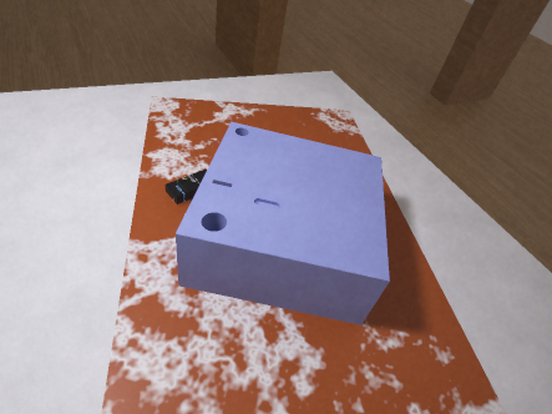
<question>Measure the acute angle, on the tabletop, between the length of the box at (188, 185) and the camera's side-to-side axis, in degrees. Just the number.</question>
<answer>41</answer>
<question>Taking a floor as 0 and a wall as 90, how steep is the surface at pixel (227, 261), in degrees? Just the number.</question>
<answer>90</answer>
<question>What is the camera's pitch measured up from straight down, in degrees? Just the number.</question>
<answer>44</answer>
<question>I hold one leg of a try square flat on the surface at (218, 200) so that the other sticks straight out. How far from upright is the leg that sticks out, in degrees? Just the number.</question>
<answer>0</answer>
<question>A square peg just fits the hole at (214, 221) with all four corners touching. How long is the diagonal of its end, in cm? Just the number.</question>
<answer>2</answer>
